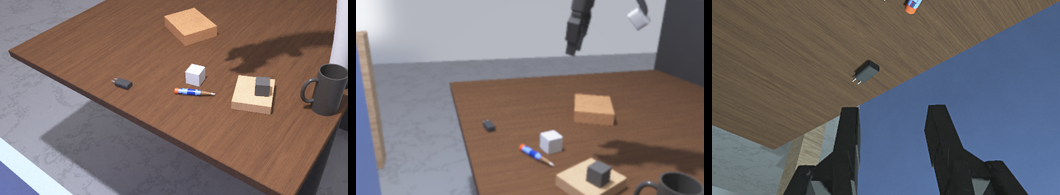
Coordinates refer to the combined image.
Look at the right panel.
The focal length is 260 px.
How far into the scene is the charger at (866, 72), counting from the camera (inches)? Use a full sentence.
The charger at (866, 72) has a depth from the camera of 19.5 inches.
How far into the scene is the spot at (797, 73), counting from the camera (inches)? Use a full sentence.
The spot at (797, 73) has a depth from the camera of 20.9 inches.
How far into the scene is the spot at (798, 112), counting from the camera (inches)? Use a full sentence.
The spot at (798, 112) has a depth from the camera of 25.6 inches.
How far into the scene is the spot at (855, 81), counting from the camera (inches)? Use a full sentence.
The spot at (855, 81) has a depth from the camera of 21.5 inches.
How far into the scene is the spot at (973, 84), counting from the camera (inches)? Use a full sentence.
The spot at (973, 84) has a depth from the camera of 34.1 inches.
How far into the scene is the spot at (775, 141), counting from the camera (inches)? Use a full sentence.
The spot at (775, 141) has a depth from the camera of 31.1 inches.
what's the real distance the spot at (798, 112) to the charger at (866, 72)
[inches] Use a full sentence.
The distance from the spot at (798, 112) to the charger at (866, 72) is 10.0 inches.
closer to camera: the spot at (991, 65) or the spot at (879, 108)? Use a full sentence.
Depth-wise, of the spot at (991, 65) and the spot at (879, 108), the nearer is the spot at (991, 65).
